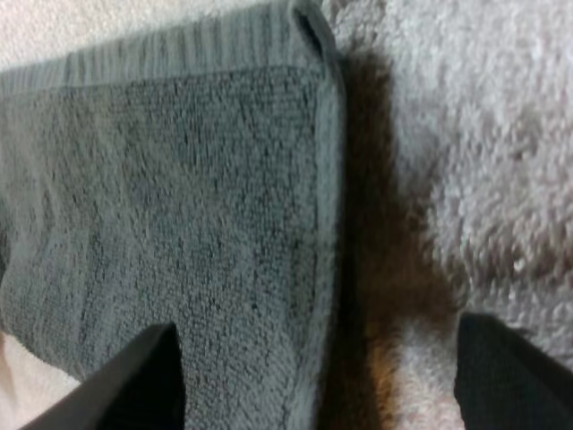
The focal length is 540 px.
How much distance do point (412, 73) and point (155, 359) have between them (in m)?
0.076

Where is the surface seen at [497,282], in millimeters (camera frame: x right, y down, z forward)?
(41, 12, 111)

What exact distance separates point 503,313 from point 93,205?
0.154 m

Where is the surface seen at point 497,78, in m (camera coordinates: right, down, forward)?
(0.038, -0.027, 0.102)

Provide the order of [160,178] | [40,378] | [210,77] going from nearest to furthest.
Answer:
[210,77], [160,178], [40,378]

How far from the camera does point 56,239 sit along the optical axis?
9.37 inches

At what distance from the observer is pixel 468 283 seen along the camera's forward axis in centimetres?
11.6

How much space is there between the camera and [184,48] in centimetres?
14.5

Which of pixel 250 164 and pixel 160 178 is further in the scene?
pixel 160 178

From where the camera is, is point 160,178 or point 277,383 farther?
point 160,178

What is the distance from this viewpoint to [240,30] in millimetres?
126

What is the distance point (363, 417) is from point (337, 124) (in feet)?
0.265

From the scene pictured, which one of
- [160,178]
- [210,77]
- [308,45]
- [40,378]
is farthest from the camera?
[40,378]

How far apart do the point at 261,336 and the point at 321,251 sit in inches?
1.33

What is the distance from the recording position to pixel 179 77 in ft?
0.484

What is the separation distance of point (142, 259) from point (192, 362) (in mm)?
40

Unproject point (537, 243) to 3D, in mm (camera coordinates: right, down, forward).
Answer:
(46, 4, 103)

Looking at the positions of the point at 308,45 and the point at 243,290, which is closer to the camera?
the point at 308,45

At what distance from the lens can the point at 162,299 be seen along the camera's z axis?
177mm

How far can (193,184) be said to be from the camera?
153 mm

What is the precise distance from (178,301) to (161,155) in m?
0.045

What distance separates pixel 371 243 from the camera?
0.133m

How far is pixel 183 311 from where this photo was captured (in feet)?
0.551
